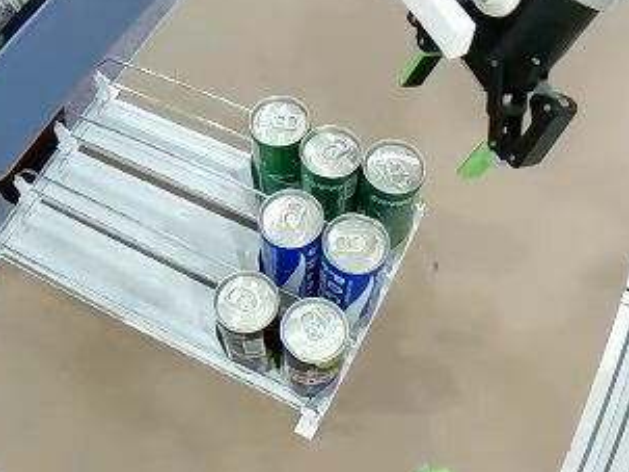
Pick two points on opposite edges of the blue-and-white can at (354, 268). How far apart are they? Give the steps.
Physical span ≈ 4.6 cm
Opposite edges: (322, 259), (380, 275)
Span in the image = √((380 − 322)² + (275 − 259)²) = 60 px
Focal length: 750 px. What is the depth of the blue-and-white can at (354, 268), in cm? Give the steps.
Depth = focal length × physical span ÷ span in the image = 750 × 4.6 ÷ 60 = 57.5 cm
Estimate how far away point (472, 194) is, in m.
0.726
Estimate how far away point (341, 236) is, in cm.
56.5
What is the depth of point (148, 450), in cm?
65.4
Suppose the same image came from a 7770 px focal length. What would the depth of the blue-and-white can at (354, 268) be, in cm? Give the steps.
Depth = focal length × physical span ÷ span in the image = 7770 × 4.6 ÷ 60 = 595.7 cm
